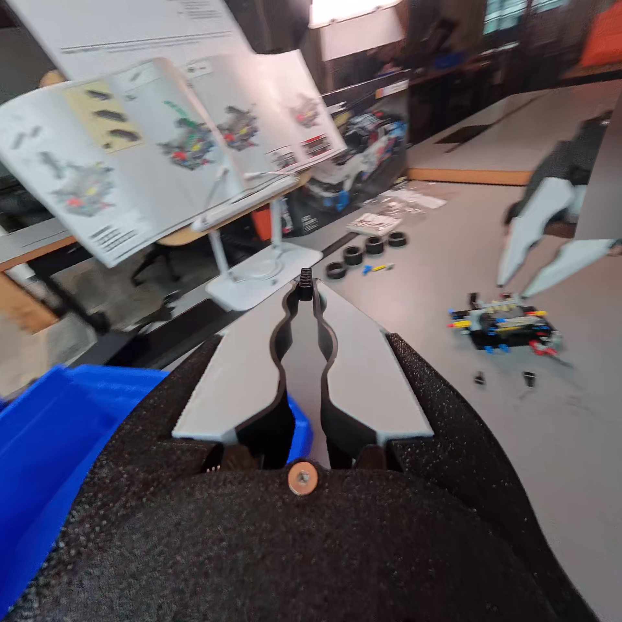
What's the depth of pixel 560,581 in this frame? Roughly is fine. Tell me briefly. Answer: Roughly 4 cm from the viewpoint.
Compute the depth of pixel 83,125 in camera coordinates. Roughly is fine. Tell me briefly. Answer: It's roughly 32 cm from the lens.
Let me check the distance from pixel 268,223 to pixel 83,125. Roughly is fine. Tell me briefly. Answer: ~204 cm
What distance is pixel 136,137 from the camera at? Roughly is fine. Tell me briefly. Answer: 35 cm, roughly.
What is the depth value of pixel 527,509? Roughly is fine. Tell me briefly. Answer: It's roughly 5 cm from the lens.
